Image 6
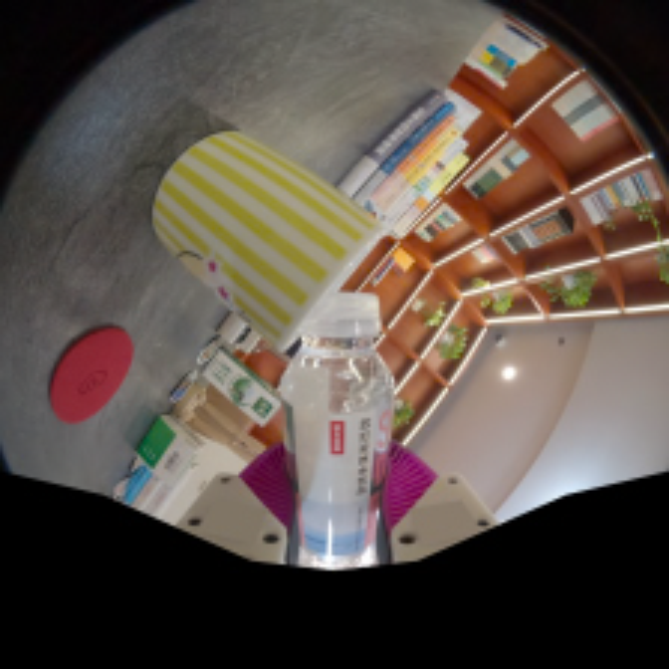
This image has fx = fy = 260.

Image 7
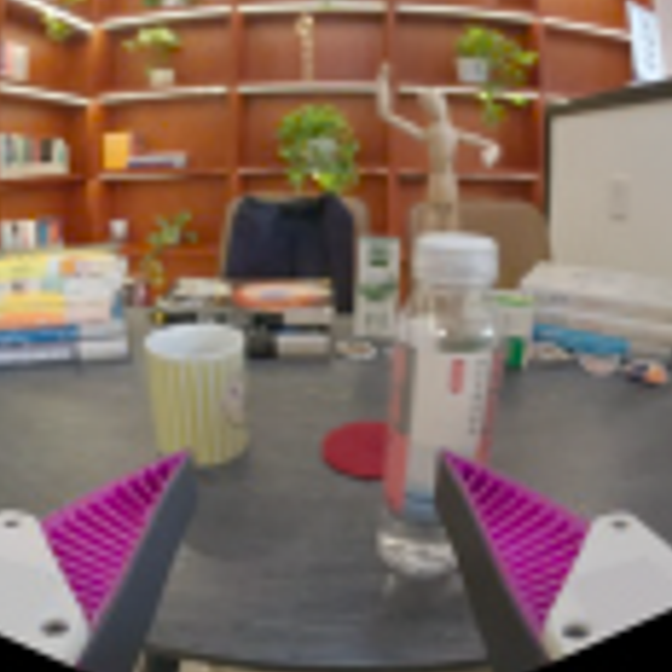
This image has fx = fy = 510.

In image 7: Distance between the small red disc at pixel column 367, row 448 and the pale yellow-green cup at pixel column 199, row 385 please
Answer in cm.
15 centimetres
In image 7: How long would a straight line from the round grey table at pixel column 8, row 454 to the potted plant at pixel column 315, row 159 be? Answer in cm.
225 centimetres
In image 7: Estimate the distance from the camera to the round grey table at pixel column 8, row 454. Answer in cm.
36 centimetres
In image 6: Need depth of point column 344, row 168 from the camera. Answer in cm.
27 centimetres
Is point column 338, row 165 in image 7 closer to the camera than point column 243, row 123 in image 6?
nope
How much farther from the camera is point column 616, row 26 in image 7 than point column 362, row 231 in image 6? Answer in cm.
213 centimetres
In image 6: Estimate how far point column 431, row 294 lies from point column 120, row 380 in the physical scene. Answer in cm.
275 centimetres
